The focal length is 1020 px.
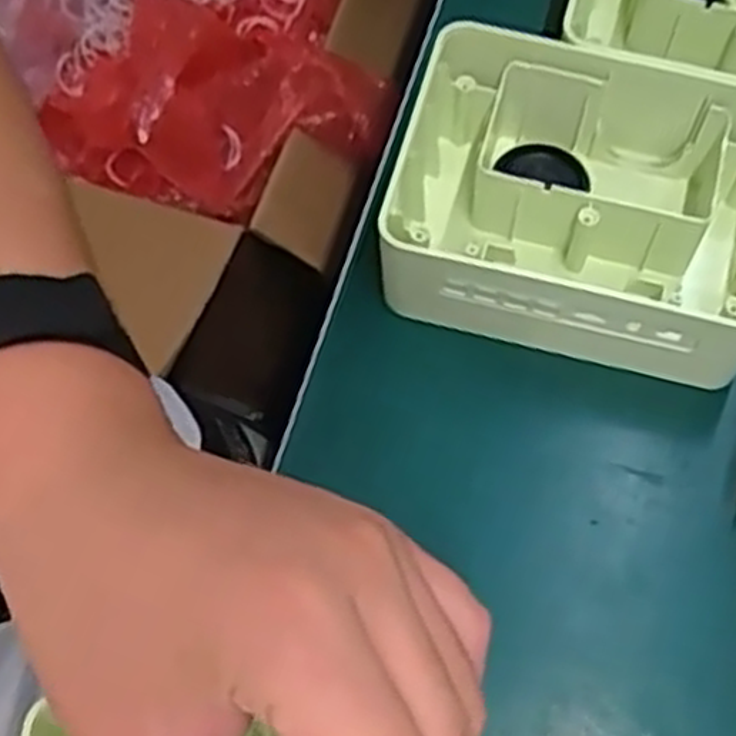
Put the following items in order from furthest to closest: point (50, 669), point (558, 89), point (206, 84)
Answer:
point (206, 84) > point (558, 89) > point (50, 669)

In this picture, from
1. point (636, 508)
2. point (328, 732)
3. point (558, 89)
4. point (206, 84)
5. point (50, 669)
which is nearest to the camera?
point (328, 732)

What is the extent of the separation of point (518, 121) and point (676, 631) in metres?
0.208

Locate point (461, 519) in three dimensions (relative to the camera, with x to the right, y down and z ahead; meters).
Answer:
(0.033, 0.054, 0.353)

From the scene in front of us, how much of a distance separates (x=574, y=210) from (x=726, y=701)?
18.2 cm

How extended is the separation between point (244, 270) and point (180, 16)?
243mm

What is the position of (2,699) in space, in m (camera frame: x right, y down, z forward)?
(-0.132, 0.120, 0.367)

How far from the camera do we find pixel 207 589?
21.7cm

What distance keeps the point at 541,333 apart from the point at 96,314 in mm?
161

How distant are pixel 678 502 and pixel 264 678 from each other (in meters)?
0.200

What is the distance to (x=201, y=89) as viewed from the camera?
932mm

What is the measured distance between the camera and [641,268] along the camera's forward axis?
15.55 inches

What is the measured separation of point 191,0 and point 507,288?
2.233 feet

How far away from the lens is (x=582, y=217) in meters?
0.371

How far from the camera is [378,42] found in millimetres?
1230

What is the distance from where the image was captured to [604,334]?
0.362 metres

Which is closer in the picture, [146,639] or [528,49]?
[146,639]

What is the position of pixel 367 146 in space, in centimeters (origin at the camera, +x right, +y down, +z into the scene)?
(0.1, -19.9, 94.8)

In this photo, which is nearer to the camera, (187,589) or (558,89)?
(187,589)

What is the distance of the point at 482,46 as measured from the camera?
0.393 metres

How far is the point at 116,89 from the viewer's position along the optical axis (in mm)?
934

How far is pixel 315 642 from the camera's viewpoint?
20.9 cm
